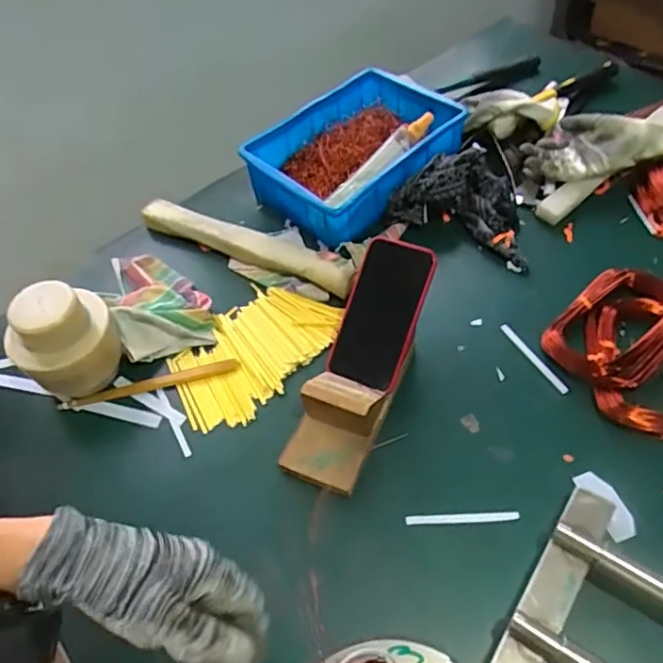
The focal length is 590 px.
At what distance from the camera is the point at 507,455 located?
2.034 ft

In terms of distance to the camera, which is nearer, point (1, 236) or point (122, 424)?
point (122, 424)

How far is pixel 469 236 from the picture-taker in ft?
2.67

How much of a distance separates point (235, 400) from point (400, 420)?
188mm

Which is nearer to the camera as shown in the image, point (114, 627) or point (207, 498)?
point (114, 627)

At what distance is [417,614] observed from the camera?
52.5 centimetres

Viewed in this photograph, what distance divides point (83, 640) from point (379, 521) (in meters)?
0.28

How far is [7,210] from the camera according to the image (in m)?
1.40

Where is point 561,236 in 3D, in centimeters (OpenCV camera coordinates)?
(31.4, -12.9, 80.7)

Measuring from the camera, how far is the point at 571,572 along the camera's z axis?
51.7cm

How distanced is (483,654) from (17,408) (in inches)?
22.09

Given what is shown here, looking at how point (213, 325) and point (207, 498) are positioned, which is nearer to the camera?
point (207, 498)

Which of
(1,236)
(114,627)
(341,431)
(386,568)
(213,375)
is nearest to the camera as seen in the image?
(114,627)

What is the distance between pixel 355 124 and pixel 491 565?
0.63 meters

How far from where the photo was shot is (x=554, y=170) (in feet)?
2.71

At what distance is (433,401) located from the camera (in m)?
0.66

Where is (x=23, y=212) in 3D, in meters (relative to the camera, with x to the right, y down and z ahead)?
(-0.744, -0.287, 1.426)

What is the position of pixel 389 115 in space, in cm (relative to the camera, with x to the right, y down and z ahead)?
(8.7, -32.3, 88.4)

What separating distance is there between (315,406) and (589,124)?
59.4 centimetres

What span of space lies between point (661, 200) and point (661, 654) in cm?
57.7

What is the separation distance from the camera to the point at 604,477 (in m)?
0.59

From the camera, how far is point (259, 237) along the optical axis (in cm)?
78.1

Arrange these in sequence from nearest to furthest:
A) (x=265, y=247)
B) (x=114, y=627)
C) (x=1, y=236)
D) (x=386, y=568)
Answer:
(x=114, y=627), (x=386, y=568), (x=265, y=247), (x=1, y=236)
